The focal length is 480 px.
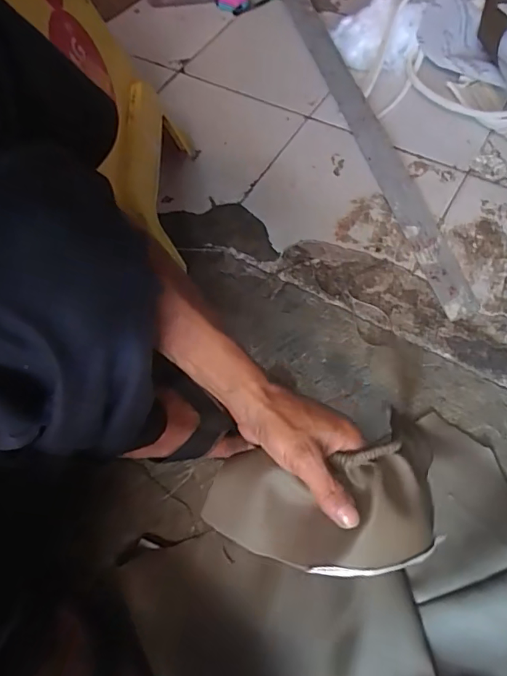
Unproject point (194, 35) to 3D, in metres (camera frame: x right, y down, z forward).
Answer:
(-0.123, -0.651, 0.988)

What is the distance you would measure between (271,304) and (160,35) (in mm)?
731

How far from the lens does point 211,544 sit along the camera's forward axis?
57.7cm

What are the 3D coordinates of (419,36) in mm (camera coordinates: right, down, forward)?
(294, -539, 757)

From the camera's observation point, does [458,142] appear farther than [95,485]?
Yes

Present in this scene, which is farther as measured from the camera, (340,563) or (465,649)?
(465,649)

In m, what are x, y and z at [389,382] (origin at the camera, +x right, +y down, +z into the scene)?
(0.178, 0.055, 0.605)

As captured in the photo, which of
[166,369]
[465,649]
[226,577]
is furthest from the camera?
[166,369]

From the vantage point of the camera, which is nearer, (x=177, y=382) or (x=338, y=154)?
(x=177, y=382)

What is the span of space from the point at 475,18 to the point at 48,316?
921 mm

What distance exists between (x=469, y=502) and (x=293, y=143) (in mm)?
606

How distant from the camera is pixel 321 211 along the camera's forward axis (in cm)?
72.0

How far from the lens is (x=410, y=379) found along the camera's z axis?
1.970 feet

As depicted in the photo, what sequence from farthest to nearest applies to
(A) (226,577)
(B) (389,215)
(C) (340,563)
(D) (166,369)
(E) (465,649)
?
(B) (389,215), (D) (166,369), (A) (226,577), (E) (465,649), (C) (340,563)

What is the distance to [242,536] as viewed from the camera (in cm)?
41.4

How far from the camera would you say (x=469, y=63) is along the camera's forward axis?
2.344 feet

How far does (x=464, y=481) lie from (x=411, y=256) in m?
0.30

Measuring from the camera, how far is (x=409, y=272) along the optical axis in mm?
643

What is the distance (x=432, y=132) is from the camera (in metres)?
0.77

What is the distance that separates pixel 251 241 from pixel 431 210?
27.8 centimetres

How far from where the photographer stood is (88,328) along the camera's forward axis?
0.24 m

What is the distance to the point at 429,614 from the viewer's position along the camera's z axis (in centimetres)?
49.4

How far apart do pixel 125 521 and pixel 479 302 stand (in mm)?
512
